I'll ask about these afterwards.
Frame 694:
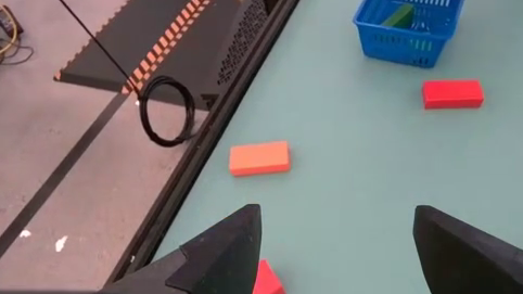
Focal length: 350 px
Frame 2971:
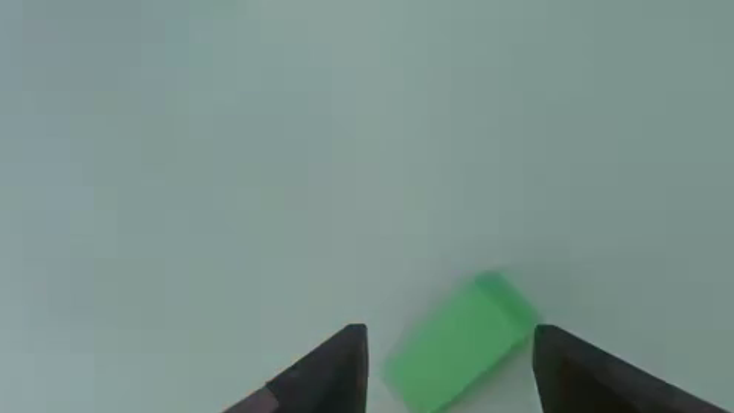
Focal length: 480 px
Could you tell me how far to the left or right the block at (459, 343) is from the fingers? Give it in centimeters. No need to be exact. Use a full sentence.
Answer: Measured left/right from the fingertips, the block at (459, 343) sits 1 cm right.
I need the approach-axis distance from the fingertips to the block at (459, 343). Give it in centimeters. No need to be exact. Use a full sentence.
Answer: The block at (459, 343) lies ahead of the gripper tips, along the gripper axis, by 7 cm.
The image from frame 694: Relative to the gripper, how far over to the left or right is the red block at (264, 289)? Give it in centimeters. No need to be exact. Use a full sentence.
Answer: Measured left/right from the fingertips, the red block at (264, 289) sits 4 cm left.
